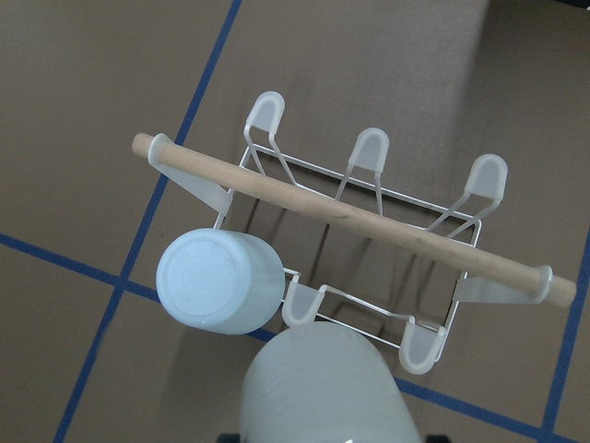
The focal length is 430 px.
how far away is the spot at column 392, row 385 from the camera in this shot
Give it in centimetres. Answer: It's about 16.3 cm away.
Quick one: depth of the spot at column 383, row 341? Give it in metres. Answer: Close to 0.375 m.
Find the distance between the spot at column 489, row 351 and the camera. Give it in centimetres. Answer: About 37.0 cm from the camera.
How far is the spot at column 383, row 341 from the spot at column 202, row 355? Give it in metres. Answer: It's about 0.165 m.
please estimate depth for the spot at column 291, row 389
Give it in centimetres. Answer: Depth: 14.7 cm.
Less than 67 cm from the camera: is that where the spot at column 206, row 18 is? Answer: yes
